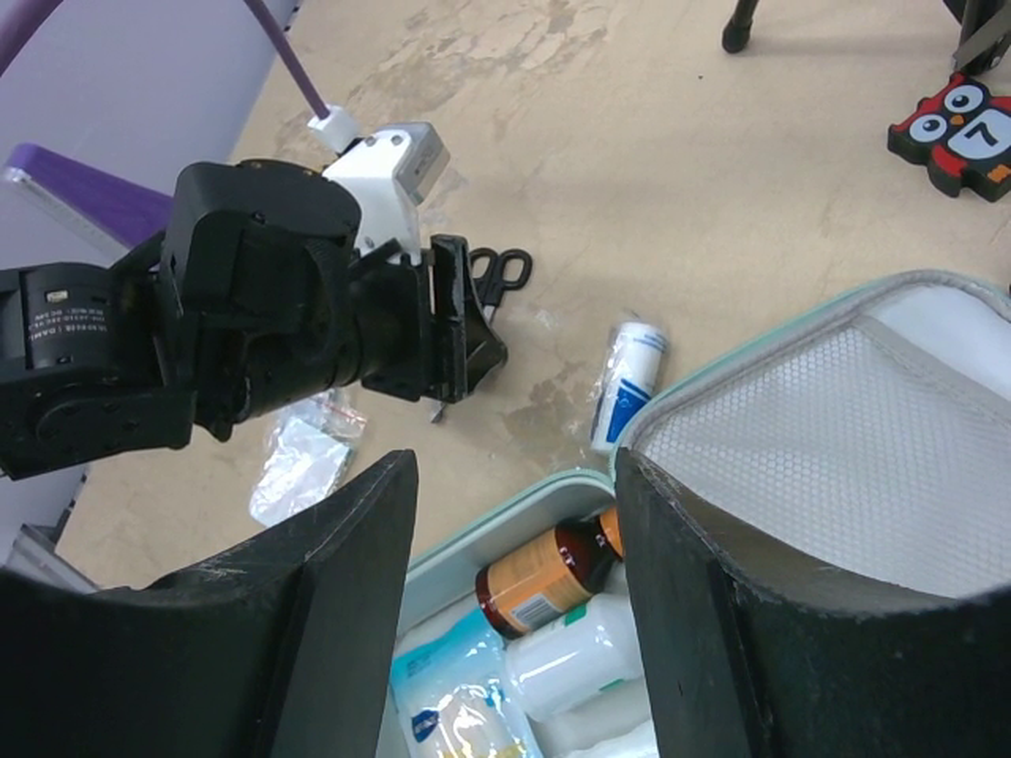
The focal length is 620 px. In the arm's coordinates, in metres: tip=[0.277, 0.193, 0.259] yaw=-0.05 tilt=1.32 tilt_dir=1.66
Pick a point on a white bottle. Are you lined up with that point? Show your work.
White bottle: at (585, 654)
Spot straight below the gripper: (723, 571)
Gap right in the image ~ -0.065 m
Gap up in the image ~ -0.041 m
Image right, in the arm's axes = (cos(yaw), sin(yaw)) = (cos(-0.05), sin(-0.05)) = (0.999, -0.050)
Image up, in the arm's axes = (-sin(yaw), cos(yaw)) = (0.050, 0.999)
Move = gap right * image right + gap up * image up = -0.065 * (0.999, -0.050) + (-0.041) * (0.050, 0.999) = (-0.067, -0.038) m
Goal = tip + move = (0.277, 0.193) + (-0.067, -0.038) = (0.210, 0.155) m
Length of the move = sqrt((-0.067)**2 + (-0.038)**2) = 0.077 m
Lined up (within 0.02 m)? 0.077 >= 0.02, so no
